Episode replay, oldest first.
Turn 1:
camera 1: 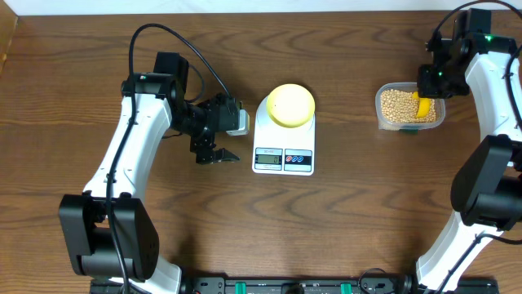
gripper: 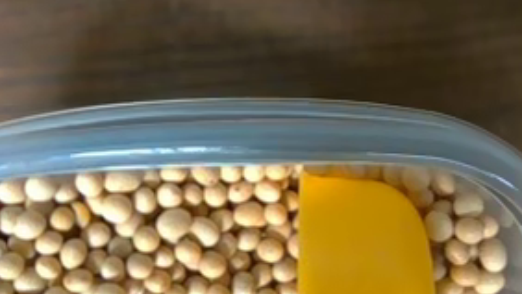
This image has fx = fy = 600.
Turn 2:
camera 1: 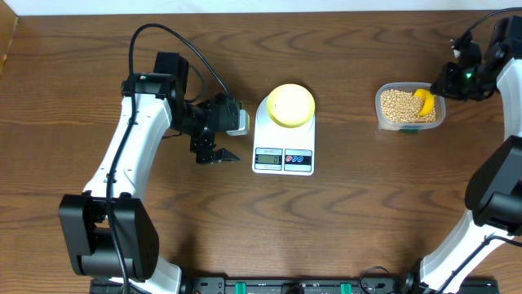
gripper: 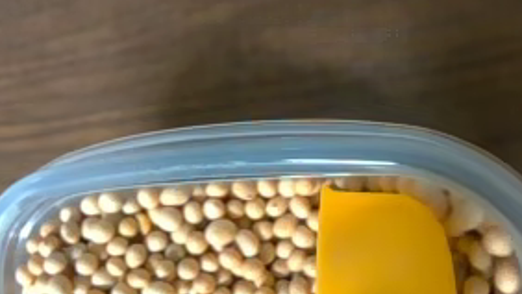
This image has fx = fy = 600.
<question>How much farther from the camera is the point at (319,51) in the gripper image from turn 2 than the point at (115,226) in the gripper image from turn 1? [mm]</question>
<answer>63 mm</answer>
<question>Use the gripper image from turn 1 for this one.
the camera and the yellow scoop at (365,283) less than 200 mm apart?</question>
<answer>yep</answer>
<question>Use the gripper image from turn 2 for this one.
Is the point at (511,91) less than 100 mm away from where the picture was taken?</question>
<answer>nope</answer>
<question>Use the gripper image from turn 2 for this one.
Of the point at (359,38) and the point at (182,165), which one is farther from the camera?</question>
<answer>the point at (359,38)</answer>
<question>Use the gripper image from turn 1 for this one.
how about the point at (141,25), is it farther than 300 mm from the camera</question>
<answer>nope</answer>
